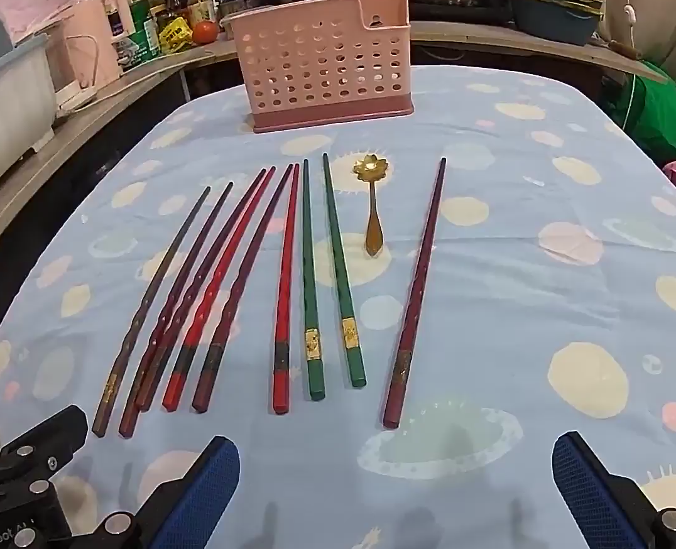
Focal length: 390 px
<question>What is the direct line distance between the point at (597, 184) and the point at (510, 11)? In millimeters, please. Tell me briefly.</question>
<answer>800 mm or so.</answer>
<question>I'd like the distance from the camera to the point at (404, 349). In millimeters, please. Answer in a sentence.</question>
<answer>The camera is 194 mm from the point at (404, 349).</answer>
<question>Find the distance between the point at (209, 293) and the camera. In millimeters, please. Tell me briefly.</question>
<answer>Roughly 247 mm from the viewpoint.</answer>
